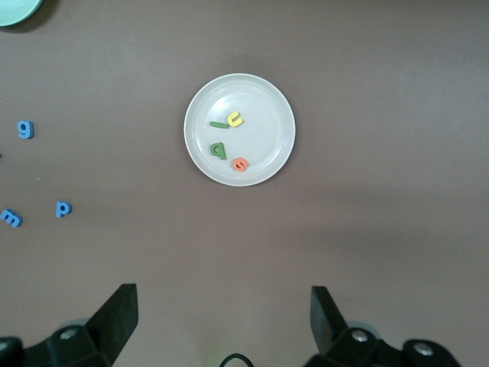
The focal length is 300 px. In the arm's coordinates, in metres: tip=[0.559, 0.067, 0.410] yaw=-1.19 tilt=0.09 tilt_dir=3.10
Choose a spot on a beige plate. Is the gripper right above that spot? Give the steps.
Beige plate: at (271, 100)
Where the gripper would land: (246, 174)
Gap right in the image ≈ 0.048 m
Gap up in the image ≈ 0.133 m
Image right, in the arm's axes = (cos(yaw), sin(yaw)) = (cos(-1.19), sin(-1.19)) = (0.372, -0.928)
Image up, in the arm's axes = (-sin(yaw), cos(yaw)) = (0.928, 0.372)
Move = gap right × image right + gap up × image up = 0.048 × (0.372, -0.928) + 0.133 × (0.928, 0.372) = (0.141, 0.005) m
New position = tip + move = (0.559, 0.067) + (0.141, 0.005) = (0.700, 0.072) m
Length of the move = √(0.141² + 0.005²) = 0.141 m
Lined up (within 0.02 m)? 0.141 ≥ 0.02, so no
